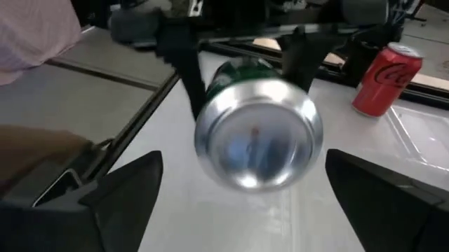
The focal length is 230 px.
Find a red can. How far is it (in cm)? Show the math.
Location: (393, 69)
Opposite edges: (369, 67), (401, 91)
Span in the image = √((401 − 369)² + (91 − 67)²) = 40 px
Real span ≈ 6.5 cm
Depth = focal length × real span / span in the image = 230 × 6.5 / 40 = 37.4 cm
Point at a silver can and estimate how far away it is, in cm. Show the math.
Location: (259, 129)
Opposite edges: (204, 107), (319, 151)
Span in the image = √((319 − 204)² + (151 − 107)²) = 123 px
Real span ≈ 6.1 cm
Depth = focal length × real span / span in the image = 230 × 6.1 / 123 = 11.4 cm
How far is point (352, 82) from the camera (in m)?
0.497
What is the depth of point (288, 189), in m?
0.276
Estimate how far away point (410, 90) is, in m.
0.507
